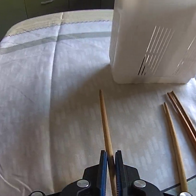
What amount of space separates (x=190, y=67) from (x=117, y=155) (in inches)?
6.19

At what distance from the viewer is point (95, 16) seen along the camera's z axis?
317 millimetres

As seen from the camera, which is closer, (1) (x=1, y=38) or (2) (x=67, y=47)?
(2) (x=67, y=47)

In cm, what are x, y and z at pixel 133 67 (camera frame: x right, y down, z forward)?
(4.1, -3.7, 17.0)

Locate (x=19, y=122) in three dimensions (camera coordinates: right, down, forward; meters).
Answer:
(-0.095, 0.026, 0.158)

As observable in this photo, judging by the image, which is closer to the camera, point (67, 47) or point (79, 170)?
point (79, 170)

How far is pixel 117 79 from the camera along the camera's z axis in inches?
7.38

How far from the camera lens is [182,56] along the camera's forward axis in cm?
15.3

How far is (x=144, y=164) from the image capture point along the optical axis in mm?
135

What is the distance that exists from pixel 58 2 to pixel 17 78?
5.028 ft

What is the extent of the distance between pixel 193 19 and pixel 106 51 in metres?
0.15

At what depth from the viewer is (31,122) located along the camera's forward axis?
0.16m

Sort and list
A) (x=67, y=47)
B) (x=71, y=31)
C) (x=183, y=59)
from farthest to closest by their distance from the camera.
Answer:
(x=71, y=31) > (x=67, y=47) > (x=183, y=59)

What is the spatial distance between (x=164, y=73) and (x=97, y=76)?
0.09 meters

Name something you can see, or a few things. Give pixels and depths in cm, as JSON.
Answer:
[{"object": "light wooden chopstick", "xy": [105, 120], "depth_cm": 15.1}, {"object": "white slotted utensil holder", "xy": [161, 32], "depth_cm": 12.5}]

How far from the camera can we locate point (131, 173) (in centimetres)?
8.4

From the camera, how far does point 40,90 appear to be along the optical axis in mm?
185

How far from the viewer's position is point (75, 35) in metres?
0.26
